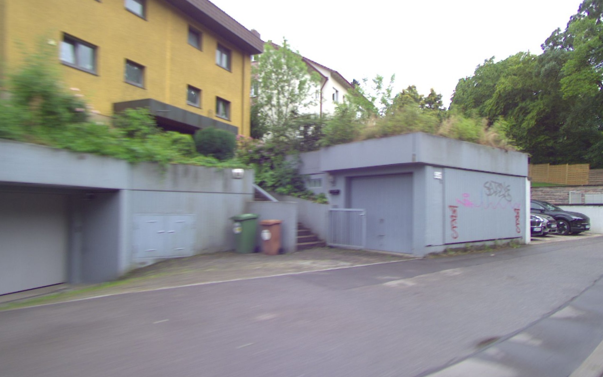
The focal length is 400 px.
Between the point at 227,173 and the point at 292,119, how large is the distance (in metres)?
3.70

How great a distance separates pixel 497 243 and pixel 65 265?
12.0 metres

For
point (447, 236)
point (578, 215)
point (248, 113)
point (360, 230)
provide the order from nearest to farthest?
point (447, 236), point (360, 230), point (578, 215), point (248, 113)

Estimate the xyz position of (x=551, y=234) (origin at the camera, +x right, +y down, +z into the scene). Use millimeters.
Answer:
(10969, 1923, 17437)

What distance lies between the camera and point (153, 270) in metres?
9.62

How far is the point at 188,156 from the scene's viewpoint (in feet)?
36.9

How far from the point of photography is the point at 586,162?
32.9m

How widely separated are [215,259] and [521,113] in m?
35.9

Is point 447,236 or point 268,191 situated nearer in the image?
point 447,236

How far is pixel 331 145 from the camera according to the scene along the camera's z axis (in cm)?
1240

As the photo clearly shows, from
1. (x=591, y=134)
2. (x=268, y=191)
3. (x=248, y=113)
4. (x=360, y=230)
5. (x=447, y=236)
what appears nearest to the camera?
(x=447, y=236)

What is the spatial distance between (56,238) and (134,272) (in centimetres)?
204

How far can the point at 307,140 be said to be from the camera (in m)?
13.9

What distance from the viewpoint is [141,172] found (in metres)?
10.4

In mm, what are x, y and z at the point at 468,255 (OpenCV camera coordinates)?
(4370, 1669, 10399)

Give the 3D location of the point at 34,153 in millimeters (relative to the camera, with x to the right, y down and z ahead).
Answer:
(-5147, -638, 7843)

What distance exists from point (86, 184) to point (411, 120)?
316 inches

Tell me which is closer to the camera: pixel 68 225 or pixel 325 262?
pixel 325 262

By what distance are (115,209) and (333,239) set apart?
240 inches

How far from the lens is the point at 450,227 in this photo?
10.6m

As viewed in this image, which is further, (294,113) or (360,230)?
(294,113)

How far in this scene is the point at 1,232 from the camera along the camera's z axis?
868cm

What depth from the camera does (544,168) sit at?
121ft
